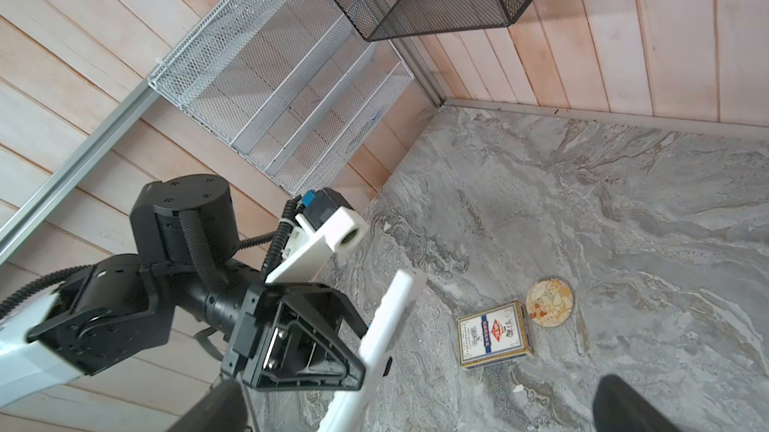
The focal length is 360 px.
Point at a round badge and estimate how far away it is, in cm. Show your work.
Position in the image: (550, 296)
Edge pixels: (526, 309), (572, 297)
Size in the image = √((572 − 526)² + (309 − 297)²) = 48 px
Actual size ≈ 5.7 cm
Distance = focal length × actual size / size in the image = 360 × 5.7 / 48 = 42.8 cm
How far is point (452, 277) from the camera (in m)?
0.551
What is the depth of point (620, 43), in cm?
47.5
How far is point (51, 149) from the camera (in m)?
0.542
